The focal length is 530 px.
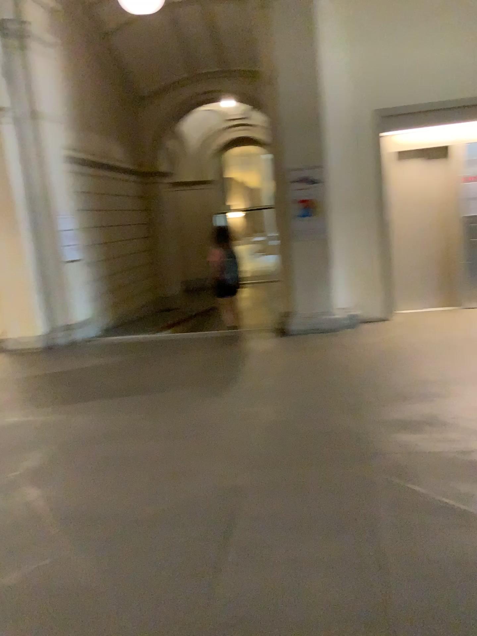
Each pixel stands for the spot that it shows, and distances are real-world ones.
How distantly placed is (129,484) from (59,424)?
144cm

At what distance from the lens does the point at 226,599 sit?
2.19 m

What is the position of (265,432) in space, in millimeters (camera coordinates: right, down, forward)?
(205, 876, 3822)

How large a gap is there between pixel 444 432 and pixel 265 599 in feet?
6.19

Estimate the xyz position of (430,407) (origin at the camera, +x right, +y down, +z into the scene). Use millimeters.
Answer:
(1443, 723, 3965)

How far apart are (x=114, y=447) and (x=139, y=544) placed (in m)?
1.28

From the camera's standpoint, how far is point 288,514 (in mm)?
2748

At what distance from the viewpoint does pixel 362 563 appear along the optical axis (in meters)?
2.32

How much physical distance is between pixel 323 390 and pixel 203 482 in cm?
172

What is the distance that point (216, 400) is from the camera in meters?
4.66

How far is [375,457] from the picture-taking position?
3264 millimetres

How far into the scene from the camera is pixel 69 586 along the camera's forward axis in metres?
2.36

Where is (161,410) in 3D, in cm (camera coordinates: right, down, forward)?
(-65, 85, 453)

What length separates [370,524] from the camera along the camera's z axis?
8.50ft

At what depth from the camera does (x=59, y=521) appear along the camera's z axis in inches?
114

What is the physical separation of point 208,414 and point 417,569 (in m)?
2.30

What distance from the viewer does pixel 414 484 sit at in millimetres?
2908
